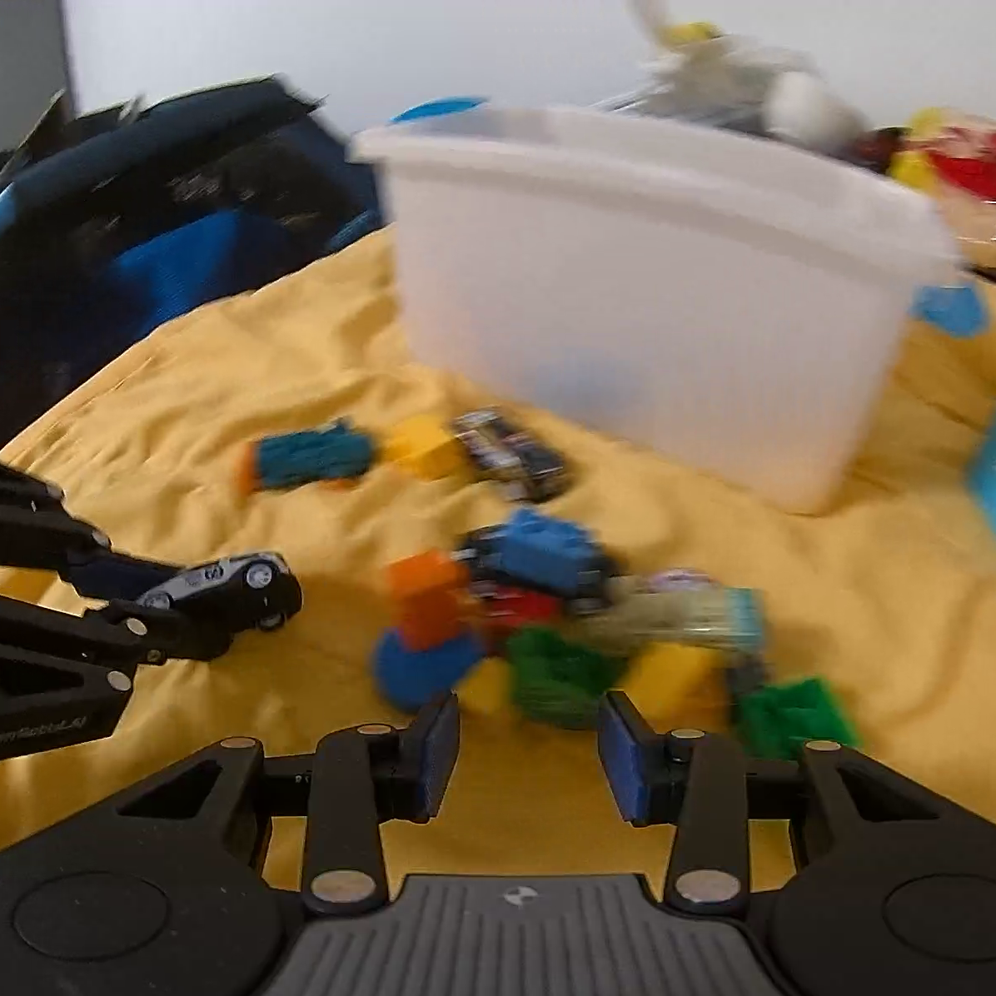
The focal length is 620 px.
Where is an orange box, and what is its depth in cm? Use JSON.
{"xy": [423, 584], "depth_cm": 19.5}
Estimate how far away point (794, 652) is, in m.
0.22
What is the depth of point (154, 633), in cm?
16.9
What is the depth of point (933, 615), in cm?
22.5
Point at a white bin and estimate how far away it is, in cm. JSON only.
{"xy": [701, 295], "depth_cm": 22.2}
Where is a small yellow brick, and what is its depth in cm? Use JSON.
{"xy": [423, 445], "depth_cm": 26.8}
